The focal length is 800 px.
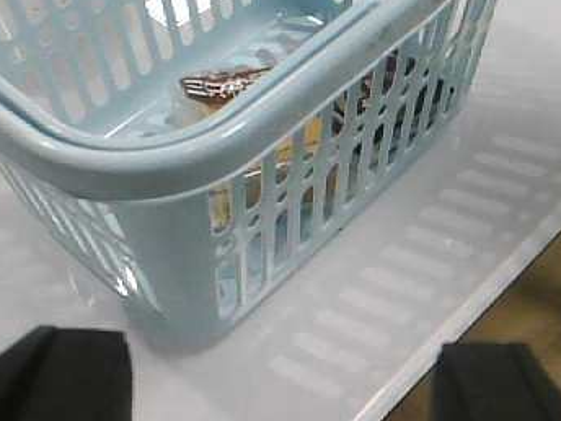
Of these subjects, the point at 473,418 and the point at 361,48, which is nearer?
the point at 473,418

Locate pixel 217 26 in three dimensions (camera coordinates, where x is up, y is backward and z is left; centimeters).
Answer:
(12.7, -55.5, 4.4)

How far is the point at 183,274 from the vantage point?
1.175ft

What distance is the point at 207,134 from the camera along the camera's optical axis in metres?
0.27

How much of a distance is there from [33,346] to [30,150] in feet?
0.60

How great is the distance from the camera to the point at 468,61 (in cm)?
46.9

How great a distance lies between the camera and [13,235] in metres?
0.49

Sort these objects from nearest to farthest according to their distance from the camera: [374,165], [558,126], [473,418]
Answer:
[473,418] → [374,165] → [558,126]

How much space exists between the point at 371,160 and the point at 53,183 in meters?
0.22

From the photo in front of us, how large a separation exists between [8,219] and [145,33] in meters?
0.14

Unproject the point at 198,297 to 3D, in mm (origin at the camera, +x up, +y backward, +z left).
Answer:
(-42, -381, 39)

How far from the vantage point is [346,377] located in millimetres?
415

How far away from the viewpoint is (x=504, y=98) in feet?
1.76

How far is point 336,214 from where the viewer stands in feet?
1.47

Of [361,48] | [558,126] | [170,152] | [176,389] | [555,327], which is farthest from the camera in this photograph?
[555,327]

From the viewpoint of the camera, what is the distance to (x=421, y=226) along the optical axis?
18.62 inches

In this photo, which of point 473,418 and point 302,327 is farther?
point 302,327

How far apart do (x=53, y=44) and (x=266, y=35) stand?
170 millimetres

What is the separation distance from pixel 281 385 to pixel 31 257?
0.564 ft

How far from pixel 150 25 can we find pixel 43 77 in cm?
8.0

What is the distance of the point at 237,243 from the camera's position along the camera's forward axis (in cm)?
36.6

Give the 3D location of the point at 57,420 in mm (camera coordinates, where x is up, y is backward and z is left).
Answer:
(-24, -94, 26)

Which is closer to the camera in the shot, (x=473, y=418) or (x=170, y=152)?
(x=473, y=418)
